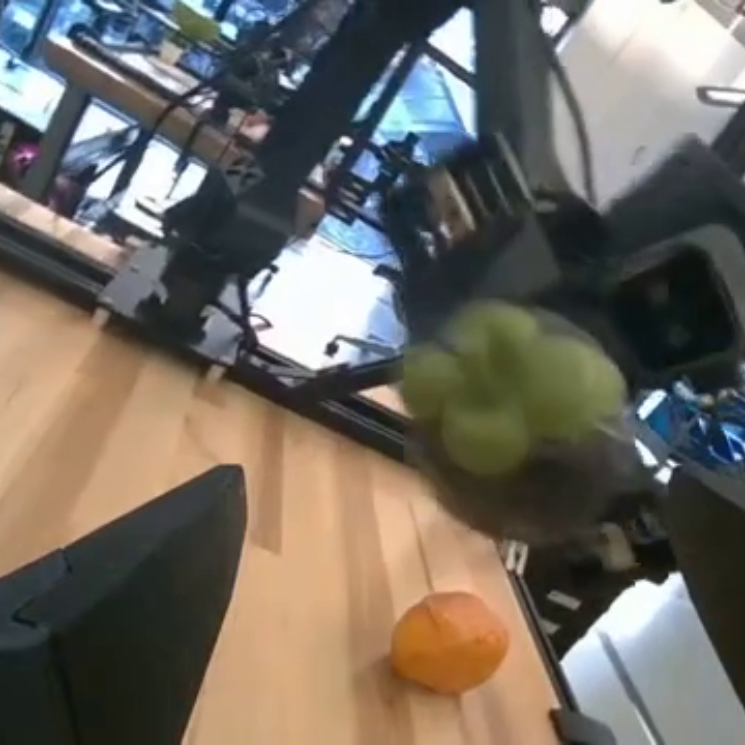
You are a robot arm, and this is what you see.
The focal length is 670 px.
Suppose scene points in front of the lens get negative z values. Which object's z is the maximum of the two, the pale green fruit at column 483, row 425 or the orange fruit at column 452, row 634? Answer in JSON.

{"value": "the pale green fruit"}

If a gradient fades the image to black at its bottom edge, which of the pale green fruit at column 483, row 425 or the orange fruit at column 452, row 634 would be dimmed more? Answer in JSON.

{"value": "the orange fruit"}

